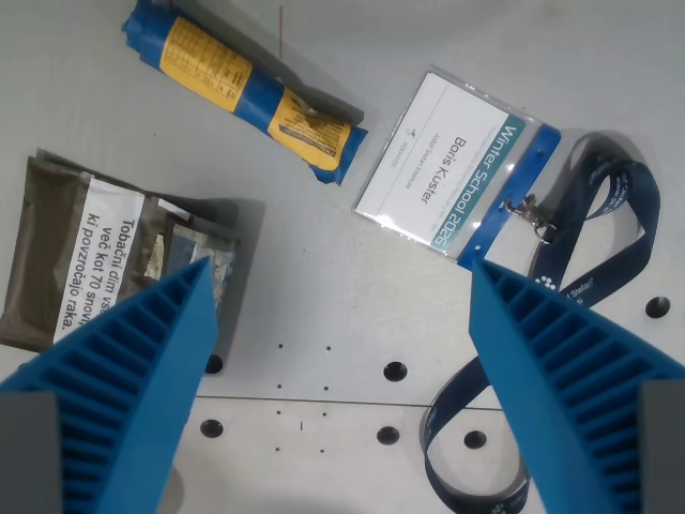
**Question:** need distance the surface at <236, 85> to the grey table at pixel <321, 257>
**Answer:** 136 mm

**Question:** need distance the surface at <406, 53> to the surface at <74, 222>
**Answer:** 245 mm

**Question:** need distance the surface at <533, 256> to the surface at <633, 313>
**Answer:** 91 mm

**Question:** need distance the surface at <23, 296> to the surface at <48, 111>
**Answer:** 134 mm

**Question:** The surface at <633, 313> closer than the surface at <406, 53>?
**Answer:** no

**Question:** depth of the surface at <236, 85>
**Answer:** 374 mm

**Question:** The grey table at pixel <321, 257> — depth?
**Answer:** 456 mm

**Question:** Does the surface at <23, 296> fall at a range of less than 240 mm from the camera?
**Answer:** no

